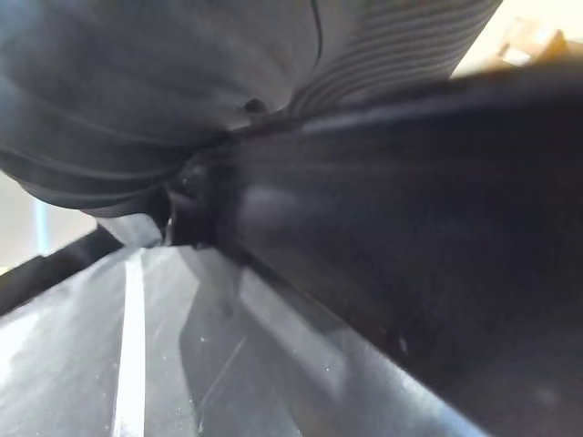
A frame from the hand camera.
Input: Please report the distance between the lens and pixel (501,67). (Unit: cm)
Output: 7.0 centimetres
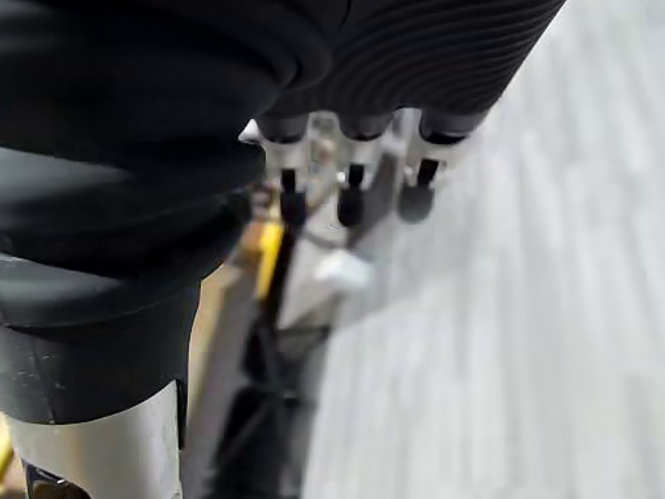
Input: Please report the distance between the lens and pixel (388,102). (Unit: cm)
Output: 7.7 centimetres
